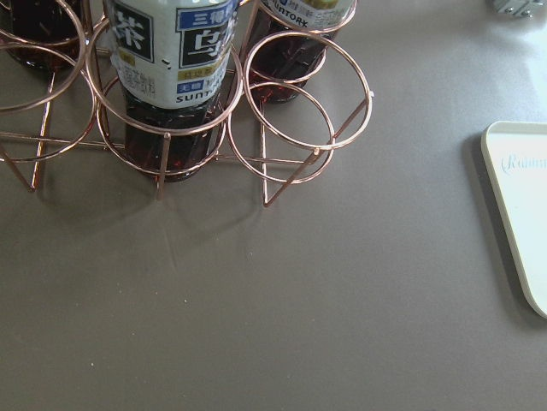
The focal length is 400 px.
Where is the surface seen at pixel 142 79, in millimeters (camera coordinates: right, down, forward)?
(-68, -67, 206)

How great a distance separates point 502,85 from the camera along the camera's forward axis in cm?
48.9

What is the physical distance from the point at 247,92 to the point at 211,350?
18.8 cm

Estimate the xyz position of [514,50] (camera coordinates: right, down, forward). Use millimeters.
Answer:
(313, -204, 516)

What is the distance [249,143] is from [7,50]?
0.668ft

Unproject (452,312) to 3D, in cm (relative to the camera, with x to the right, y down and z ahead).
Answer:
(16.6, 9.8, 37.0)

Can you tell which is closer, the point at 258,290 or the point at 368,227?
the point at 258,290

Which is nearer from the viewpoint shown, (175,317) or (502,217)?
(175,317)

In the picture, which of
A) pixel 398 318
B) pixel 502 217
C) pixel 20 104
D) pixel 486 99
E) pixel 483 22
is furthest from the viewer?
pixel 483 22

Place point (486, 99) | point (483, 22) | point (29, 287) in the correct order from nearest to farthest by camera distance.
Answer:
point (29, 287) → point (486, 99) → point (483, 22)

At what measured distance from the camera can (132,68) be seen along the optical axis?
0.202 meters

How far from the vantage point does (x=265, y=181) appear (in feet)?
1.146

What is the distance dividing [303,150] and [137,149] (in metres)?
0.158

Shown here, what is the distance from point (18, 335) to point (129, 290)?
74 mm

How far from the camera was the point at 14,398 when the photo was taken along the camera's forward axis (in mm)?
253

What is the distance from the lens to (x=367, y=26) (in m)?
0.448

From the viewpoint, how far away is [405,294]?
0.361 m

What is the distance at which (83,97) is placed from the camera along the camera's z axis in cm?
32.5

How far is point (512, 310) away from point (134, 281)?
356mm

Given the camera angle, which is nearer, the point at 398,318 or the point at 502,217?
the point at 398,318

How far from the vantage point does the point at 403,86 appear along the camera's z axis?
438mm

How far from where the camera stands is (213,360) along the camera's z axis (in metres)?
0.296

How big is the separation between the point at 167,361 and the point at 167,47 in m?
0.213
